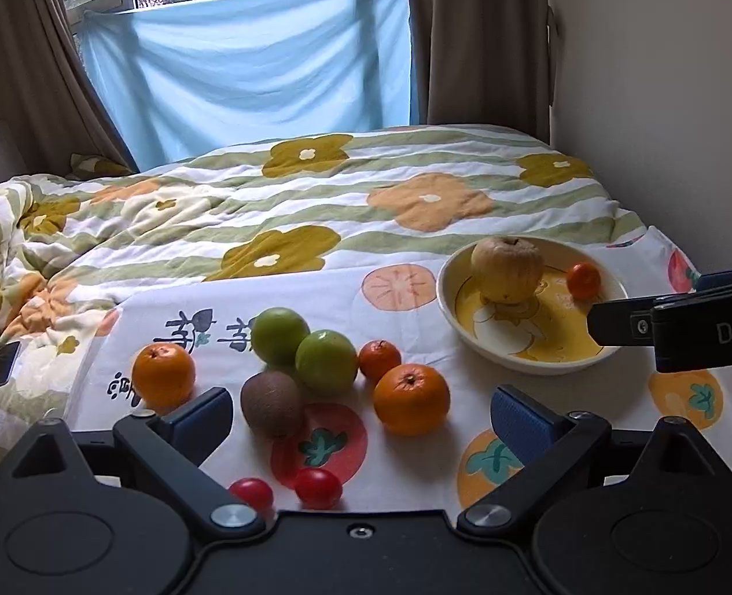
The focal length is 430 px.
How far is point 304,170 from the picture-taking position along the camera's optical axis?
1188 millimetres

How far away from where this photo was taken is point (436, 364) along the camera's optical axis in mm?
379

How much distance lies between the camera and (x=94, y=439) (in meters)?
0.09

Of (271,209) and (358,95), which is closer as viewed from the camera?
(271,209)

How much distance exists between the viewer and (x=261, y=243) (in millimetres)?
903

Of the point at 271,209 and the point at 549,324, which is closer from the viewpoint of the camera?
the point at 549,324

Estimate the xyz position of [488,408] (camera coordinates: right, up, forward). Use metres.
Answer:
(0.100, -0.091, 0.336)

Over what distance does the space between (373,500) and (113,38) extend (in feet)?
5.95

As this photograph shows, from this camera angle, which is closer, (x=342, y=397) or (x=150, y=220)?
(x=342, y=397)

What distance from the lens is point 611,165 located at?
1139mm

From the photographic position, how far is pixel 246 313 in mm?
454

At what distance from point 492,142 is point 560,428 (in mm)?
1298

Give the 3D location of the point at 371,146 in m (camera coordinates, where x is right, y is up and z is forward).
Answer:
(0.016, 0.453, 1.244)

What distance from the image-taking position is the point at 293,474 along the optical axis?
30.3cm

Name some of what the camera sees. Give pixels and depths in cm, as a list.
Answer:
- printed cloth (427,448): 31.3 cm
- smaller mandarin (379,360): 35.6 cm
- big orange (411,399): 30.4 cm
- fuzzy brown kiwi (272,403): 31.8 cm

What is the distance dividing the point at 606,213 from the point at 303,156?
34.12 inches

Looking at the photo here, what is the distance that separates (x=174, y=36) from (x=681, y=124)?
5.566ft

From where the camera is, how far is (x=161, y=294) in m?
0.49
